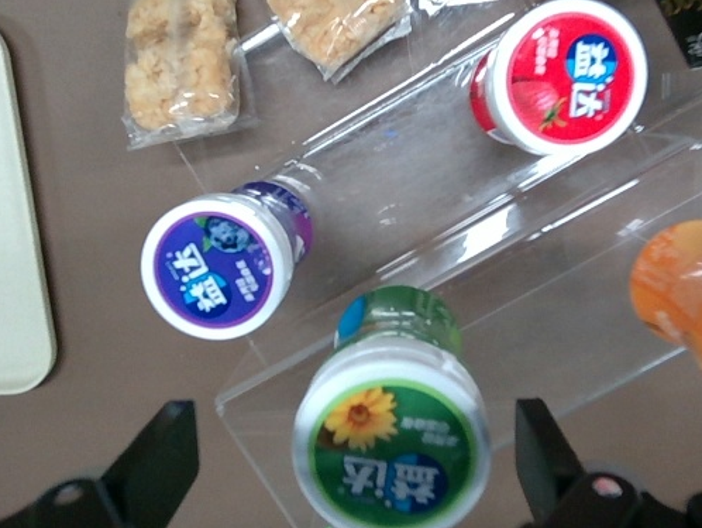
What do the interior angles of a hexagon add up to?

The interior angles of a hexagon add up to 720 degrees.

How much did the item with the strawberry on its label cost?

Can't tell from the photo.

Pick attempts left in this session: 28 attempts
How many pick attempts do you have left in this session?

I have 28 attempts left.

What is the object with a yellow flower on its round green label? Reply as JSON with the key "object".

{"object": "gum jar"}

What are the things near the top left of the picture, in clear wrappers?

Wrapped crispy snacks

